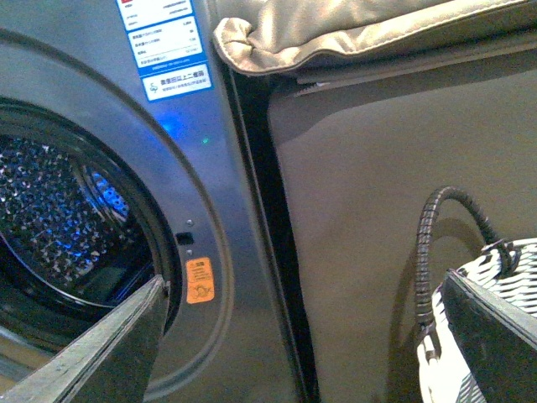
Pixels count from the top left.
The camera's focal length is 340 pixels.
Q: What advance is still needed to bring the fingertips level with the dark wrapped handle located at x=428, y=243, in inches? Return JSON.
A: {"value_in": 4.8}
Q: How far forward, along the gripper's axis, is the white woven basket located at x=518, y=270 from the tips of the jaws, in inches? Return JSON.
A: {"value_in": 6.8}
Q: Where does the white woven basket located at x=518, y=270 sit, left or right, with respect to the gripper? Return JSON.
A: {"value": "right"}
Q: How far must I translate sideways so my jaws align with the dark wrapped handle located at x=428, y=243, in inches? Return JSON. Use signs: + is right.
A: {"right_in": 4.3}
